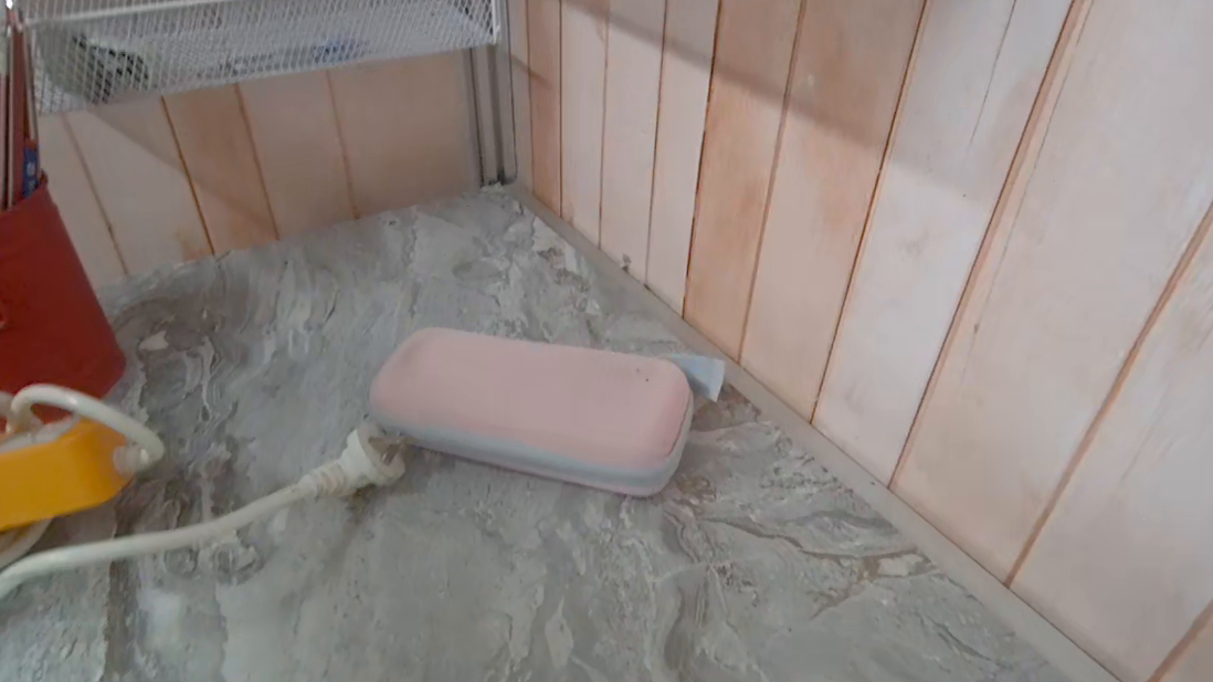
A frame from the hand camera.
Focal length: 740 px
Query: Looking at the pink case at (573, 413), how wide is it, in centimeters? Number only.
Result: 7.0
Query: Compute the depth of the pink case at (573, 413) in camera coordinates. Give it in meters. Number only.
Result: 0.389
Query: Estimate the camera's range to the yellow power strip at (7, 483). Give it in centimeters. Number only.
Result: 32.4
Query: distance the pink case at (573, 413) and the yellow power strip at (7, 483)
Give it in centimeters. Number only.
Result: 25.3
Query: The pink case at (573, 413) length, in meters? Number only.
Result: 0.174
